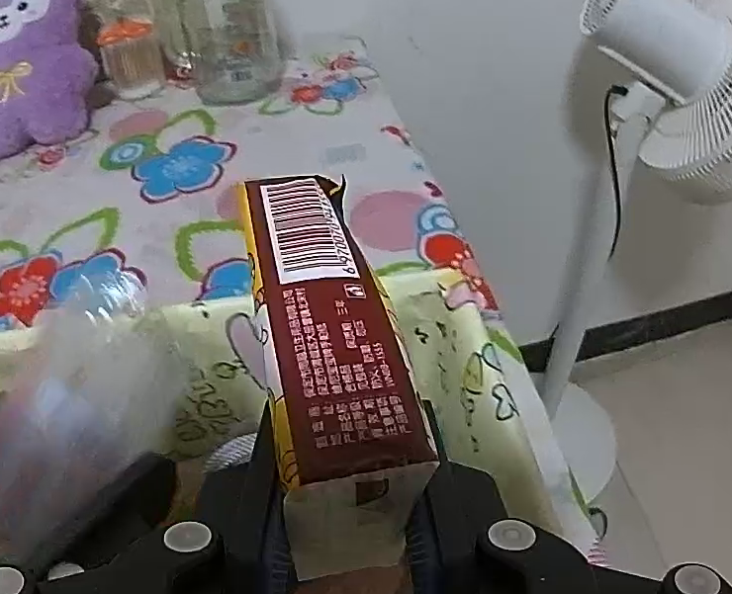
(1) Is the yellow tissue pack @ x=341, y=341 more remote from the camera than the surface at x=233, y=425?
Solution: No.
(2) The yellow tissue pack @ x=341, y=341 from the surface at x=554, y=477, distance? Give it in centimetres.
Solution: 8.1 centimetres.
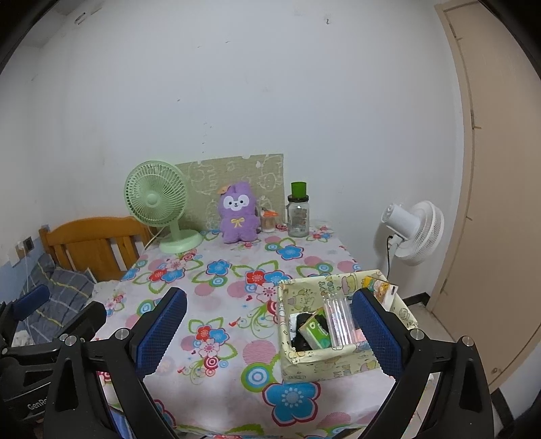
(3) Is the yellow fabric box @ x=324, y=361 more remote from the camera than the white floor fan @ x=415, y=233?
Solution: No.
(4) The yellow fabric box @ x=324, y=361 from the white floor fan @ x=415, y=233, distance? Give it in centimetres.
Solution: 71.3 centimetres.
